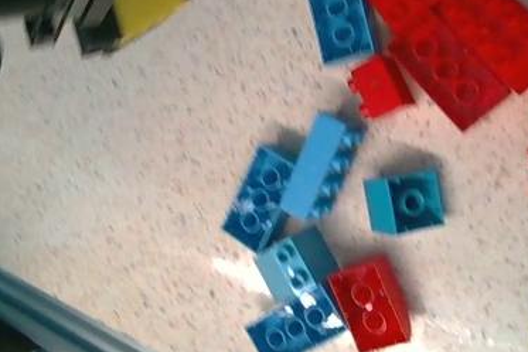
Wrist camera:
What's the light blue studded brick at (299,262)'s width in centimetres? Roughly is fine.
=> 3cm
What distance separates the small red studded plastic brick at (365,289) from the light blue studded brick at (299,262) in centimetres? Roughly is fine.
=> 4cm
check: width of the small red studded plastic brick at (365,289) < 5cm? Reply YES or NO.
=> YES
how long the light blue studded brick at (299,262) is in centimetres? Roughly is fine.
=> 5cm
What's the z-distance of the small red studded plastic brick at (365,289) from the camera in centimetres? Roughly is fine.
=> 32cm
